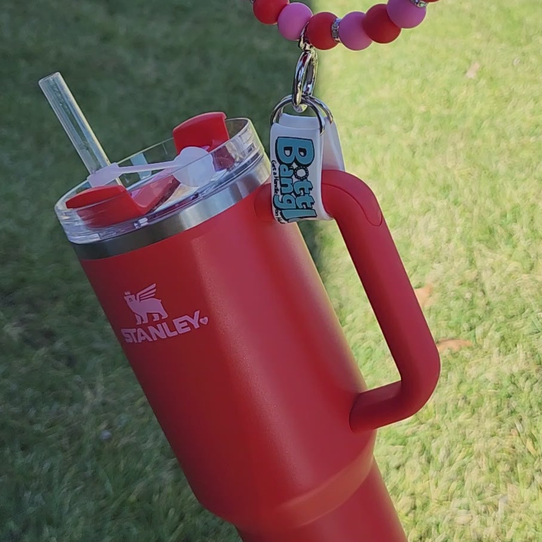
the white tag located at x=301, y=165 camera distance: 55.9 cm.
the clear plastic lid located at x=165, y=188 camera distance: 58.6 cm.
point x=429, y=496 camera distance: 83.8 cm.
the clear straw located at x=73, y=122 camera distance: 61.9 cm.
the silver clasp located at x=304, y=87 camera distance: 57.6 cm.
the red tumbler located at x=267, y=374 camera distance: 58.7 cm.
